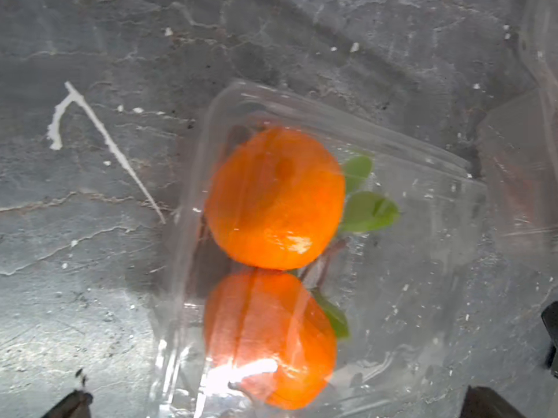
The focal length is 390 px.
Move the end effector until it points at the orange at (276, 191) — how far in each direction, sideways and vertical?
Shift 0.2cm left and 2.1cm up.
In 3D, how far are the fingertips from the container at (388, 276)?
Estimated at 22.0cm.
Estimate the distance between the camera and the orange at (276, 191).
Somewhere near 15.2cm.
